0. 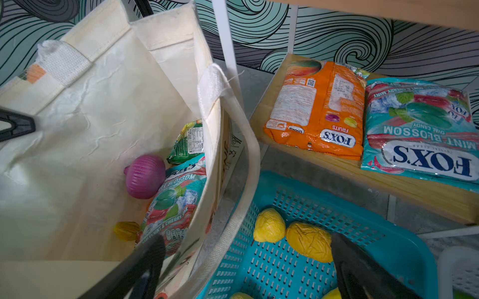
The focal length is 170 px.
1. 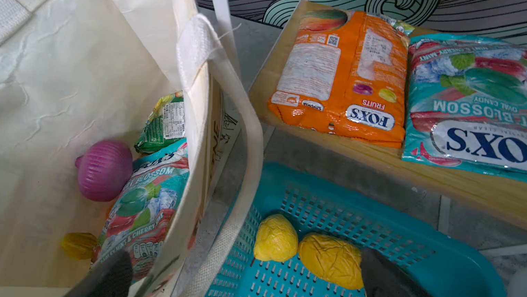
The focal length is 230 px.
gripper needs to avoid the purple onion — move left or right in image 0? right
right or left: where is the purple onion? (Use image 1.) left
